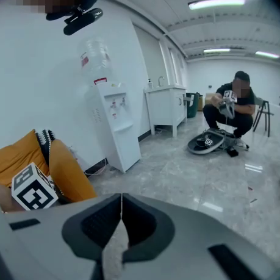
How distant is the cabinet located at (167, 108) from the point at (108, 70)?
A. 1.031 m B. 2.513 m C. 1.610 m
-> A
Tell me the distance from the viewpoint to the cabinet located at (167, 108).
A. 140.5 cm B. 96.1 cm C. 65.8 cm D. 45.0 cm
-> A
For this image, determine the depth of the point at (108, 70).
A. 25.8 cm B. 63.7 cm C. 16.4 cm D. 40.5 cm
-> B
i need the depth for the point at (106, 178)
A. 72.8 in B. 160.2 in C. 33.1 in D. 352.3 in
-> C
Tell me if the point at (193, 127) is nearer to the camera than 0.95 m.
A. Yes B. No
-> B
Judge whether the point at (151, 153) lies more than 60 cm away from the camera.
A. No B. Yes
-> B
